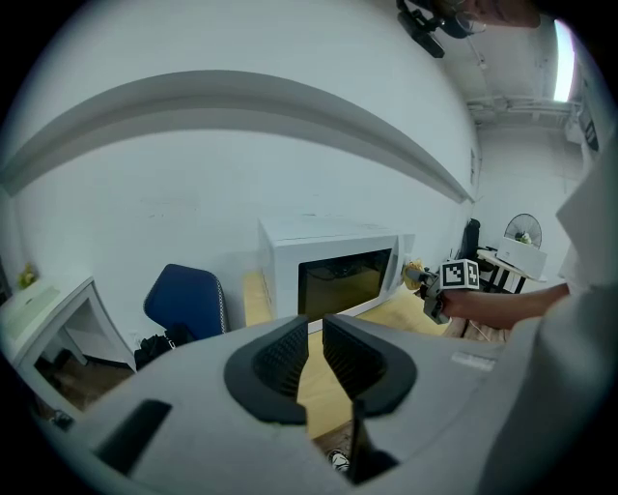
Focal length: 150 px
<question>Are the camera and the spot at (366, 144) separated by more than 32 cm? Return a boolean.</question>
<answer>True</answer>
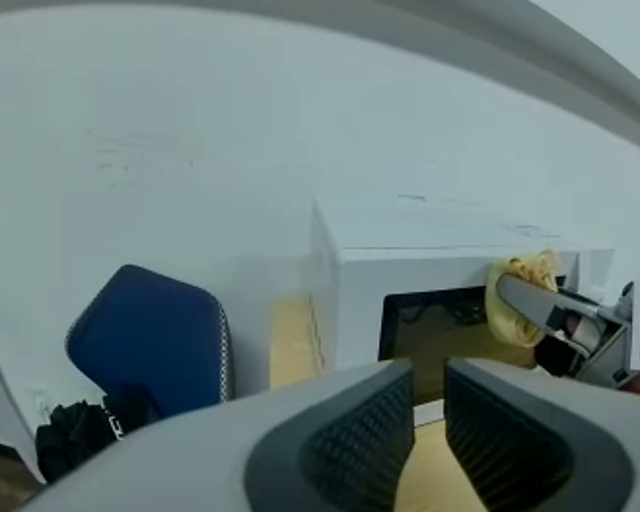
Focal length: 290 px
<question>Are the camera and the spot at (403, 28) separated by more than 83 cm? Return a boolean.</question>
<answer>False</answer>
